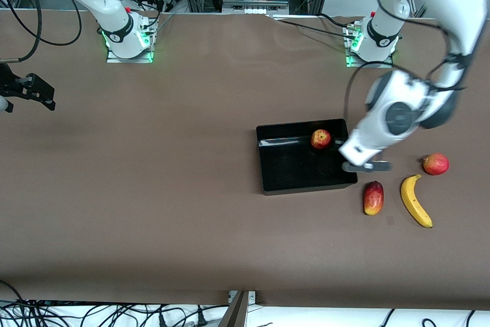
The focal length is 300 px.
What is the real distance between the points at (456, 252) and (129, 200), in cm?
115.7
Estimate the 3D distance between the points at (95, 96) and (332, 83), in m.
0.97
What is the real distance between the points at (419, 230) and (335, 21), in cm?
93.4
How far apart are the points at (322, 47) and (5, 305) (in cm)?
151.0
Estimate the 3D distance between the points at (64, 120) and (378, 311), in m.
1.33
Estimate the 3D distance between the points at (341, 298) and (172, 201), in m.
0.66
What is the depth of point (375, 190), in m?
1.05
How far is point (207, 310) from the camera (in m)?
0.96
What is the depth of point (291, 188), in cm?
108.0
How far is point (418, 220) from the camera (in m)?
1.03
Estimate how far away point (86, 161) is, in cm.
111.7
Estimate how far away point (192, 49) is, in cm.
127.9
